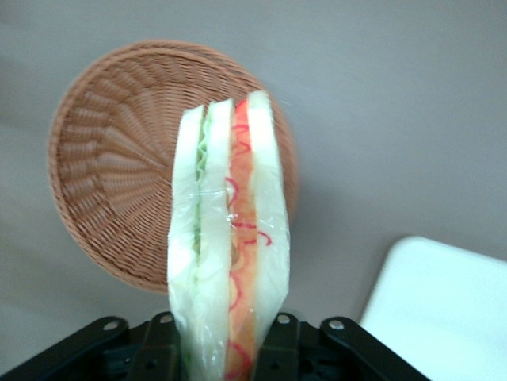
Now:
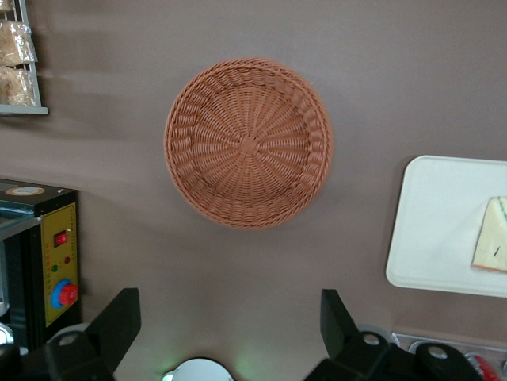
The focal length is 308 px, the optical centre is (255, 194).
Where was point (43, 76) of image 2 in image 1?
out of view
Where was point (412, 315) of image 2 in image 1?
out of view
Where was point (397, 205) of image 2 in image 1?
[370, 294]
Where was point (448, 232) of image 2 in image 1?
[432, 345]
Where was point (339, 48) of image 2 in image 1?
[333, 60]
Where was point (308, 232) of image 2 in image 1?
hidden
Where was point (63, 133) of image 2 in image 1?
out of view
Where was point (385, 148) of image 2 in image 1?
[370, 214]
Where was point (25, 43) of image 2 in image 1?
out of view
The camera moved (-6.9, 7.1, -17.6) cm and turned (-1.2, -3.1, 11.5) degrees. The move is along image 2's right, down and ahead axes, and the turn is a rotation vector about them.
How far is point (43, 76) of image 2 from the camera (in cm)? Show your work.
In image 1: out of view, so can't triangulate
Estimated depth ≈ 58.5 cm
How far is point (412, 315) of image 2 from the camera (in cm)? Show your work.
In image 1: out of view, so can't triangulate
Estimated depth ≈ 64.1 cm
